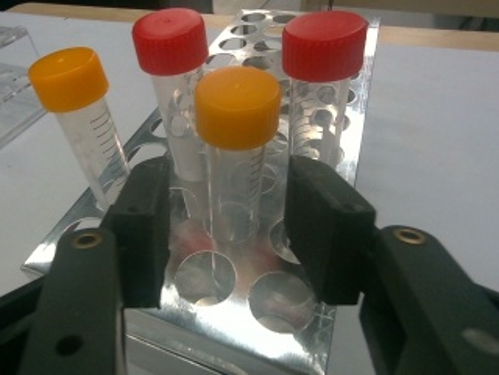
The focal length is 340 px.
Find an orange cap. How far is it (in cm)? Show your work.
Location: (64, 74)
Endpoints: (37, 93), (100, 65)
Size in pixels = sqrt((100 - 37)^2 + (93 - 65)^2) = 69 px
Real size ≈ 1.9 cm
Distance = focal length * real size / size in pixels = 340 * 1.9 / 69 = 9.4 cm
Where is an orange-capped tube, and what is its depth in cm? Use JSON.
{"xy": [237, 91], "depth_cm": 7.8}
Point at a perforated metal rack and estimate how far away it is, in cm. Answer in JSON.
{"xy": [239, 321], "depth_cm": 9.8}
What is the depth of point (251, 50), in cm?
21.3
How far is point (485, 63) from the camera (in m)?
0.32
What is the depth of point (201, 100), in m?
0.08
